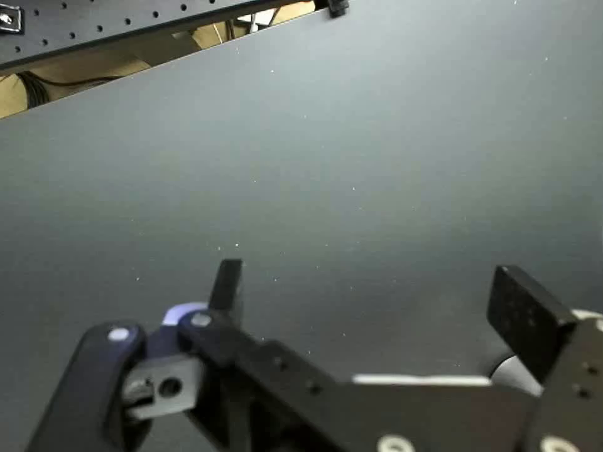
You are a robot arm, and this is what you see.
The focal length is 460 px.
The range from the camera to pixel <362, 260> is fifty-two centimetres.
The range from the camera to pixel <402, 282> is fifty-three centimetres.
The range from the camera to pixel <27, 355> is fifty-four centimetres.
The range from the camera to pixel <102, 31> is forty-nine centimetres.
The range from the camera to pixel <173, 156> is fifty centimetres.
